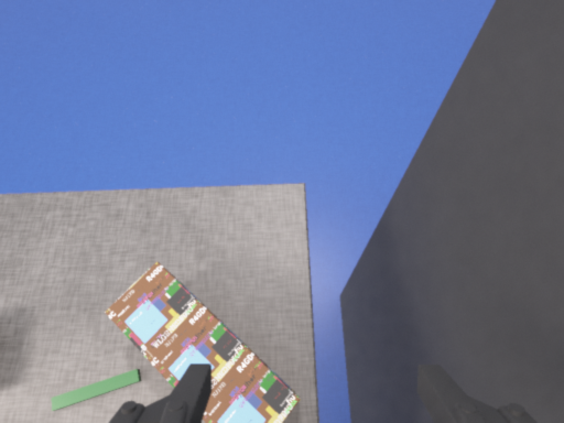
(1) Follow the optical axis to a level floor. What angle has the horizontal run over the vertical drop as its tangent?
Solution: 25°.
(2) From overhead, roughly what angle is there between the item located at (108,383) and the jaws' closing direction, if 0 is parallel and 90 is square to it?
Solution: 18°.
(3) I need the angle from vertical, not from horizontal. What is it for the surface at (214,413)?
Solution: 90°.
